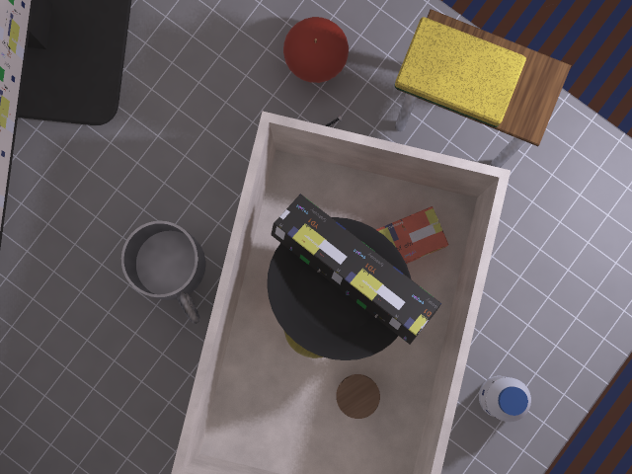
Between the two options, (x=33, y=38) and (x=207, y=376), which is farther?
(x=33, y=38)

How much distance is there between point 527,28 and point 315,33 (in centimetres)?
105.8

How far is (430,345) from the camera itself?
1.305 meters

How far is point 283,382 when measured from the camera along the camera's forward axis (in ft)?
4.273

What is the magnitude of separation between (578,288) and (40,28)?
0.685m

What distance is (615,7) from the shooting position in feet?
7.324

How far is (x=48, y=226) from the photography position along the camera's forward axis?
1.324 m

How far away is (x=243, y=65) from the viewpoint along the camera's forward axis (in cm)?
134.0

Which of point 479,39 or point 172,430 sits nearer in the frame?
point 479,39

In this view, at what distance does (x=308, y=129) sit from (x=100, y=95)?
301 mm

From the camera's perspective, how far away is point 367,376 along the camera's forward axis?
4.260 feet

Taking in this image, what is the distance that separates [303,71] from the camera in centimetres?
128.5

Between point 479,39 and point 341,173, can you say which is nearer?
point 479,39

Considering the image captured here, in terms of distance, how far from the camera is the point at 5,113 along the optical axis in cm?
116.5

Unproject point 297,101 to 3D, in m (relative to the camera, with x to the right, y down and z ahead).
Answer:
(-0.021, -0.159, 1.336)

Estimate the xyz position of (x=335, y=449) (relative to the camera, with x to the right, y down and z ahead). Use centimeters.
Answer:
(2.2, 24.2, 129.5)

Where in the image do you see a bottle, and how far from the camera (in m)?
(505,398), 1.204 m

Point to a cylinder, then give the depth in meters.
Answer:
(357, 396), 1.281 meters

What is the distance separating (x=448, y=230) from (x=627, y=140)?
0.235 meters
